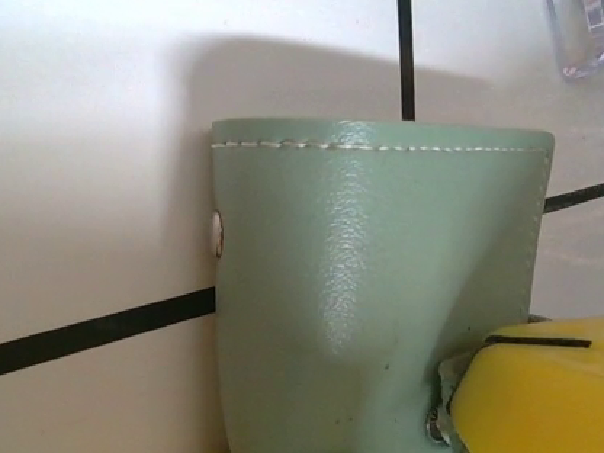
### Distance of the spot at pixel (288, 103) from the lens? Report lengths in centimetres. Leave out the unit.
9.5

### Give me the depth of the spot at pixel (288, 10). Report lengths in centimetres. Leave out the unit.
9.3

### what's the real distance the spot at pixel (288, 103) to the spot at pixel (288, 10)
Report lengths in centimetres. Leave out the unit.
1.4

